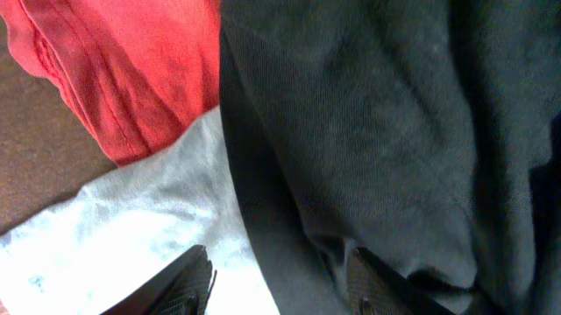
Prompt: In terms of depth, which comes first from the camera: the spot at [188, 67] or the spot at [499, 97]?
Response: the spot at [499, 97]

Prompt: Work out how far the spot at [432, 177] is from the camera's viewpoint. (Unit: cm)
Response: roughly 8.8 centimetres

Prompt: How far from the camera would you say the spot at [69, 129] is? (Unit: cm)
Response: roughly 11.9 centimetres

Prompt: Quick one: depth of the spot at [125, 255]? (Unit: cm)
Response: roughly 12.4 centimetres

